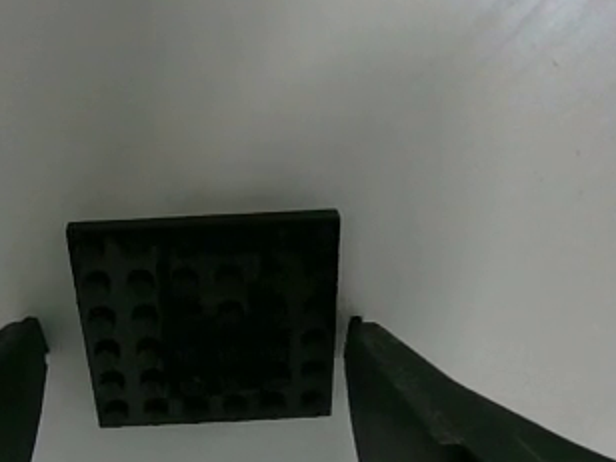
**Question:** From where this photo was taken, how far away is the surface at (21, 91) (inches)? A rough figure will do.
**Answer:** ~5 inches

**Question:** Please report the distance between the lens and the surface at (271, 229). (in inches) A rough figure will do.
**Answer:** ~5 inches

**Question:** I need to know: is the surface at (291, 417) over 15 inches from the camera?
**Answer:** No

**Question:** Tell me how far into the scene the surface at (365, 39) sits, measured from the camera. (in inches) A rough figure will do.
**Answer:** ~5 inches

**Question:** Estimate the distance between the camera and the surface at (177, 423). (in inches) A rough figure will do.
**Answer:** ~6 inches

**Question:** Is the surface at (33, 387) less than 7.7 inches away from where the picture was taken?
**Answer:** Yes

